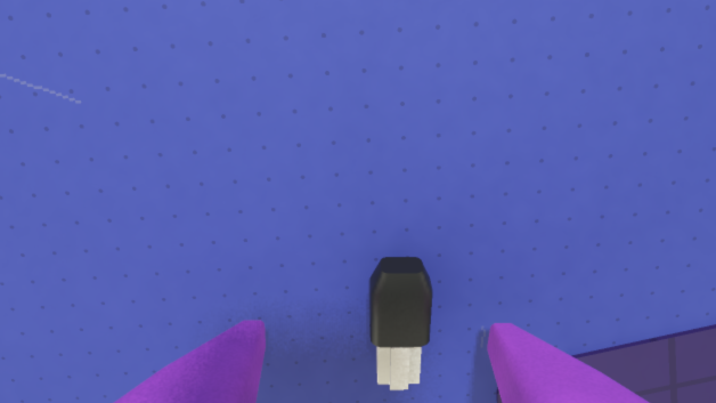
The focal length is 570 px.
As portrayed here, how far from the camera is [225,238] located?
14.9 centimetres

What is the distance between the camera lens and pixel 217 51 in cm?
12.8

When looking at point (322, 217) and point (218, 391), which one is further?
point (322, 217)

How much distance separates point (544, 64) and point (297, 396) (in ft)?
0.385

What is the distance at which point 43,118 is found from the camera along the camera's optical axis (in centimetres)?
13.4

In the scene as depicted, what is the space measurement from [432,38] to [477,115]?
21mm

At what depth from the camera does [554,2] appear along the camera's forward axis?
0.407 feet

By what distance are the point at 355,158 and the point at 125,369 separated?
0.095 meters

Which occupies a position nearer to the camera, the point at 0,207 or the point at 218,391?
the point at 218,391

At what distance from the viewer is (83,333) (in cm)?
16.2

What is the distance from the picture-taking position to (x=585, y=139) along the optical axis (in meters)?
0.138

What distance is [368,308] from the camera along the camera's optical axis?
0.160 m

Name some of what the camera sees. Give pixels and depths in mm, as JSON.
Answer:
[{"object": "plug", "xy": [399, 319], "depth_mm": 147}]

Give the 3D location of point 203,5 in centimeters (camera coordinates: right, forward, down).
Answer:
(-3.3, 12.3, -4.2)

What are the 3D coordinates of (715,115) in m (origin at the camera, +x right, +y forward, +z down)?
(0.085, 0.136, -0.020)

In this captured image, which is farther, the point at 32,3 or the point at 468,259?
the point at 468,259

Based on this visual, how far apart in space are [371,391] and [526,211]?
0.072 metres

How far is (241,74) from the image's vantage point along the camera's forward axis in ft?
0.427
